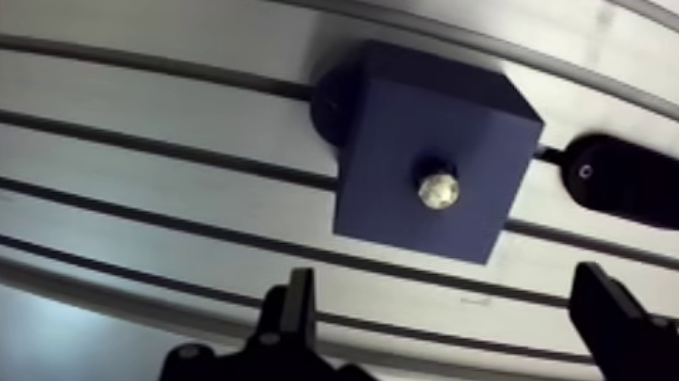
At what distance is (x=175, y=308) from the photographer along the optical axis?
363mm

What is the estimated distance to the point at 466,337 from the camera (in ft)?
1.227

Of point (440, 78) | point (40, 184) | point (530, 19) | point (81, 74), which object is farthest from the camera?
point (40, 184)

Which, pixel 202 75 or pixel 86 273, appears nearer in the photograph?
pixel 202 75

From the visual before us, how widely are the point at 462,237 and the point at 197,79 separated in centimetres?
16.1

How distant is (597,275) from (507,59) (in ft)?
0.513

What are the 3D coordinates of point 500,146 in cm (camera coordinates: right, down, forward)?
(6.7, -1.9, 21.8)

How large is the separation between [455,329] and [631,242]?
0.136m

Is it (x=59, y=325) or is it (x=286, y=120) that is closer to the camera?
(x=286, y=120)

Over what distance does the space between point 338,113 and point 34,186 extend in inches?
8.39

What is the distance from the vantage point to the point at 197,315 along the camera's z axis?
36.4 centimetres

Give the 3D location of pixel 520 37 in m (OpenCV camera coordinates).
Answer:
(0.093, -0.080, 0.262)

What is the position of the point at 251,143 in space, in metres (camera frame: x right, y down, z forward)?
(-0.049, -0.026, 0.299)

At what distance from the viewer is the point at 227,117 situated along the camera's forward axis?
292mm

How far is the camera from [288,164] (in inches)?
11.99

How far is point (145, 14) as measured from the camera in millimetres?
264

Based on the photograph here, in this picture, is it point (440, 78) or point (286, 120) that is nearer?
point (440, 78)

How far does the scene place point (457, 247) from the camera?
0.243m

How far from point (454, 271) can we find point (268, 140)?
0.466 feet

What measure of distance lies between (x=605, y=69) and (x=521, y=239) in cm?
11.6

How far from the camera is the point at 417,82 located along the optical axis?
0.706ft

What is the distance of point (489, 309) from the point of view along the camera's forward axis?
351 mm

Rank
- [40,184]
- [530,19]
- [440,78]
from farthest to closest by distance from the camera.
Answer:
[40,184], [530,19], [440,78]
